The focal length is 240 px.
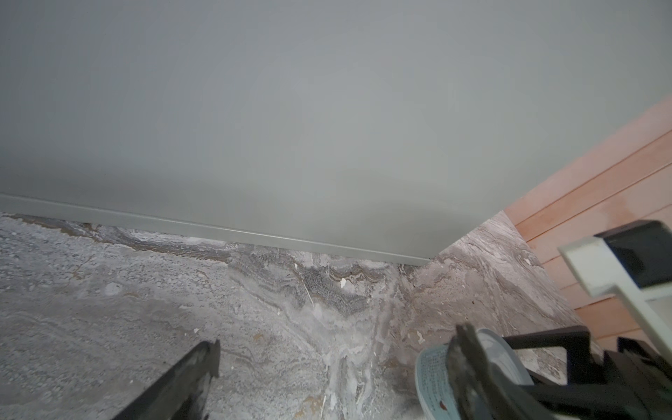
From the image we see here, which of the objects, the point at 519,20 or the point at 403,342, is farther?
the point at 403,342

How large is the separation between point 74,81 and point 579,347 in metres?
0.38

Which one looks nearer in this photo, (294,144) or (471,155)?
(294,144)

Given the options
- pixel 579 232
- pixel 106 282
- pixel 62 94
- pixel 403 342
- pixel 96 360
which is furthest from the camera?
pixel 579 232

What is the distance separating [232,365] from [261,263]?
0.302 feet

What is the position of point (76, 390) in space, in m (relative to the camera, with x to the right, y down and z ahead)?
(-0.162, 0.104, 0.150)

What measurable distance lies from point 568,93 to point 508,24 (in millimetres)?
84

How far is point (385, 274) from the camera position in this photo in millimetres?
331

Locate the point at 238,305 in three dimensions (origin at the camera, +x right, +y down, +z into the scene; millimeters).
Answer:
(-86, 79, 222)

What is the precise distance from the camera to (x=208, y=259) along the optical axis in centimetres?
23.3

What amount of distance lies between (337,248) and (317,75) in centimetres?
19.7

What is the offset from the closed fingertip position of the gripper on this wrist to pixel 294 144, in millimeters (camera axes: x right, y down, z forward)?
(-25, -100, 80)

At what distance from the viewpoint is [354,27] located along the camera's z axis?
12.4 cm

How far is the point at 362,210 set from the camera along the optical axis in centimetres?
24.5

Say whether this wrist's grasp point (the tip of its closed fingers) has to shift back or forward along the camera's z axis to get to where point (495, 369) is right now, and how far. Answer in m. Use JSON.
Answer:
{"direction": "back", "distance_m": 0.018}

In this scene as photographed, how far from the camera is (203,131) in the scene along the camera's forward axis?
0.16m

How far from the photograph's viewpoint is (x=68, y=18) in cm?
10.7

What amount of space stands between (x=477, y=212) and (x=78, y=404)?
1.237 feet

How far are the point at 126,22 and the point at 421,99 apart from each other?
0.544 ft

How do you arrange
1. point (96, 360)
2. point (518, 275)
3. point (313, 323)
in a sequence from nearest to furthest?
1. point (96, 360)
2. point (313, 323)
3. point (518, 275)

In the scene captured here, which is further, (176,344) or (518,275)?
(518,275)

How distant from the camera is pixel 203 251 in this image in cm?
23.5

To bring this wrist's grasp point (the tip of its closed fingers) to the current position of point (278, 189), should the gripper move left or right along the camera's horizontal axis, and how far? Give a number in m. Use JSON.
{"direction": "left", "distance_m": 0.044}

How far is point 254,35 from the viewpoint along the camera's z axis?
0.12 m

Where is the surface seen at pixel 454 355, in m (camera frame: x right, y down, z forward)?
(0.049, 0.050, 0.091)

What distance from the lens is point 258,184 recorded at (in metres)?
0.20

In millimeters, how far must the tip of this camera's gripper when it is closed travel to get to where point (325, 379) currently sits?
156
